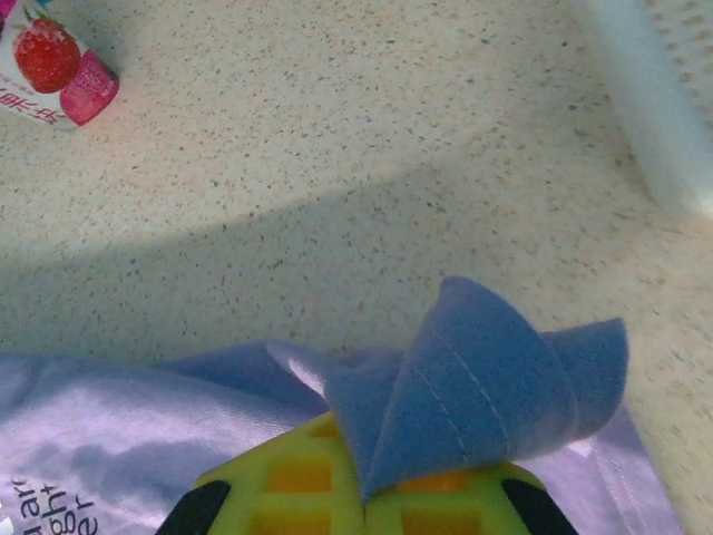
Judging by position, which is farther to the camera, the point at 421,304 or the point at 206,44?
the point at 206,44

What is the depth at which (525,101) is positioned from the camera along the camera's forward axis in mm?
244

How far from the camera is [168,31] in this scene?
1.072 feet

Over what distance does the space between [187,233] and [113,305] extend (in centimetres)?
7.2

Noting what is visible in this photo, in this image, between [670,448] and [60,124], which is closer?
[670,448]

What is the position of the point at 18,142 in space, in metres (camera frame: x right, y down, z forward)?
(-0.273, -0.104, 0.347)

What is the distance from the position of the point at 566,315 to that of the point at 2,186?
16.37 inches

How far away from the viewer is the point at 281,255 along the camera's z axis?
0.873ft

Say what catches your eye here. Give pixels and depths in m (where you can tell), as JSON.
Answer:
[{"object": "purple t-shirt", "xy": [479, 357]}, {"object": "white basket", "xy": [657, 112]}, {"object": "pink-lid cup", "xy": [50, 67], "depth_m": 0.278}]

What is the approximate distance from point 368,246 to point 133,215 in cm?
17.2

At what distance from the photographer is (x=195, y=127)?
303 millimetres

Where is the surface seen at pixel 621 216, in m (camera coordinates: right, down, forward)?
(0.134, -0.028, 0.220)

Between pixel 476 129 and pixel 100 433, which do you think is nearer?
pixel 100 433

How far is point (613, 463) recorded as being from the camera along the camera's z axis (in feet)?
0.625

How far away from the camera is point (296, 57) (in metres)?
0.291

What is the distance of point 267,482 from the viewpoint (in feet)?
0.216

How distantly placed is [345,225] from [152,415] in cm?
14.2

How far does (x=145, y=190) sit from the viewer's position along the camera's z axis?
30.4 centimetres
